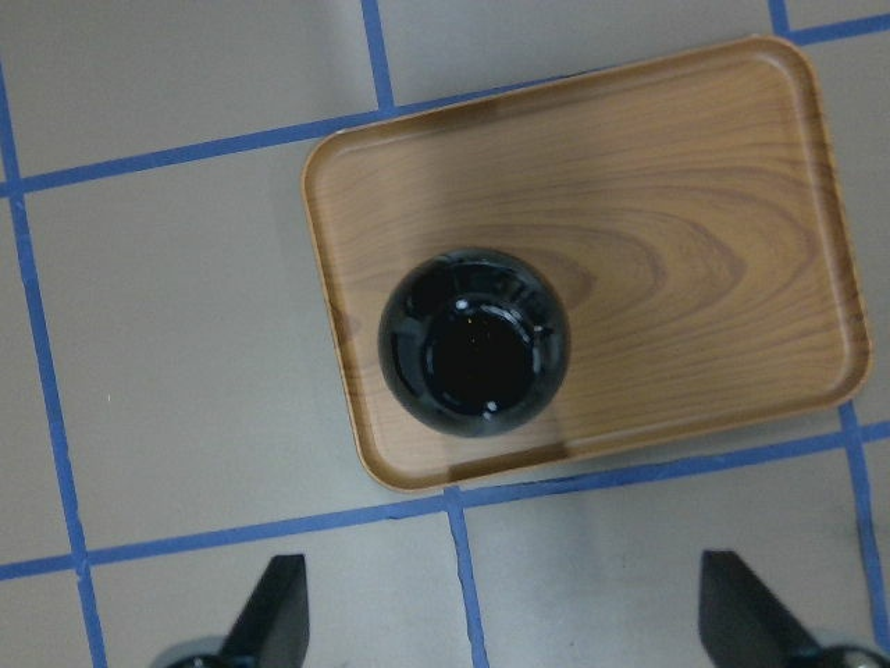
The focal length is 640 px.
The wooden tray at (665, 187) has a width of 0.32 m.
